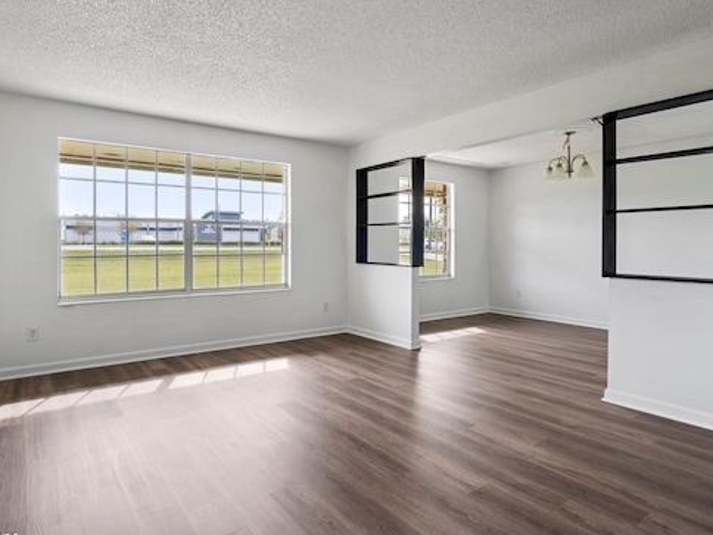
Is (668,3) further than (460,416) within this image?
No

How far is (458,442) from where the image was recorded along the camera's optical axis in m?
2.89

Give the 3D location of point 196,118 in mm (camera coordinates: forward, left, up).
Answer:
(4683, 1765, 1638)

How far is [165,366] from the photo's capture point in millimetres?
4437

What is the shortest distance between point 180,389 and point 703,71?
15.1 feet

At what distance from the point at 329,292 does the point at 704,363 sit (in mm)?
4046

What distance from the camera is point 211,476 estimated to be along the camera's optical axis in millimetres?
2372

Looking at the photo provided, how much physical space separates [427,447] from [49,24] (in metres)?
3.55

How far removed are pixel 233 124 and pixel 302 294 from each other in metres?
2.31

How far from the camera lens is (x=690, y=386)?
3.30 metres

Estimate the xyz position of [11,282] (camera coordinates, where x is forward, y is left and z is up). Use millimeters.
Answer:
(3909, 3221, -137)

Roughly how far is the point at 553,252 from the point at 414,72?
488 cm

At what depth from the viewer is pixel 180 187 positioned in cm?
490

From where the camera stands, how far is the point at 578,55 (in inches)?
129

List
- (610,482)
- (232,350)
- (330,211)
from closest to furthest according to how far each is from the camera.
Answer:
(610,482) → (232,350) → (330,211)

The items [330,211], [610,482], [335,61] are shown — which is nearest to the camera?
[610,482]

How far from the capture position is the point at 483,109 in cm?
445

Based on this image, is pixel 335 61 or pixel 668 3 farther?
pixel 335 61

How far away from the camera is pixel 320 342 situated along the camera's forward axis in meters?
5.64

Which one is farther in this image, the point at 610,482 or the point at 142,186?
the point at 142,186

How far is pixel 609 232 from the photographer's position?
3631 mm

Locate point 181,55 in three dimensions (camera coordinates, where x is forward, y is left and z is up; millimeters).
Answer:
(3083, 1278, 1549)

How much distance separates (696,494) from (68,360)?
489 centimetres
